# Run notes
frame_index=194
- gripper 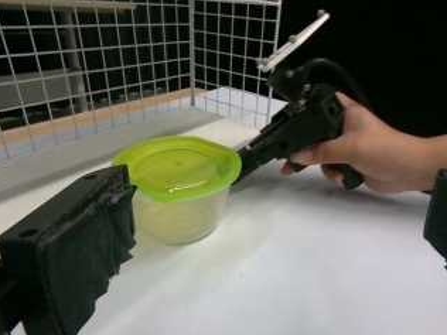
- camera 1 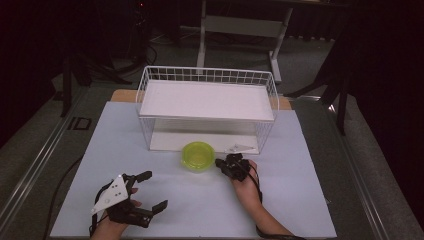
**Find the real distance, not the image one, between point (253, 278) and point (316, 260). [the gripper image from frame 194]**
About 0.058 metres apart.

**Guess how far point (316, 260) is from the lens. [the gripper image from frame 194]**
Its depth is about 0.254 metres.

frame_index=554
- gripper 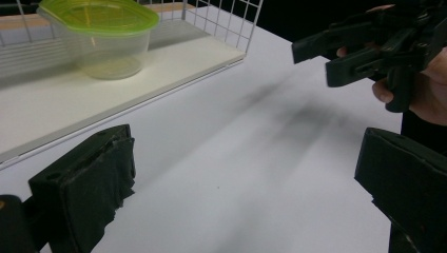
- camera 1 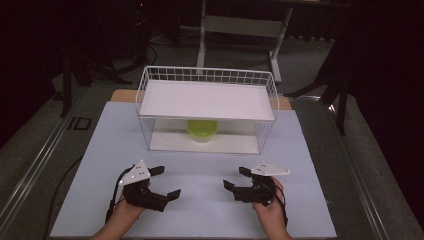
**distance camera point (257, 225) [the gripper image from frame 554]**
Close to 0.184 metres.

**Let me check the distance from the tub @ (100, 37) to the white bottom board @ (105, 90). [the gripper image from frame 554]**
approx 0.055 metres

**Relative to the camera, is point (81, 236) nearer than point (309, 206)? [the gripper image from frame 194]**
Yes

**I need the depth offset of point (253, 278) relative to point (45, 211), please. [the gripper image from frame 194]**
Point (253, 278) is farther by 0.167 metres.

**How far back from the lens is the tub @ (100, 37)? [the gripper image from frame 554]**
About 0.208 metres.

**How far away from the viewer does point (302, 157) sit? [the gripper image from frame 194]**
Its depth is about 0.300 metres.

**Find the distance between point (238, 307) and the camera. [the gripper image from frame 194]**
Roughly 0.214 metres from the viewpoint.

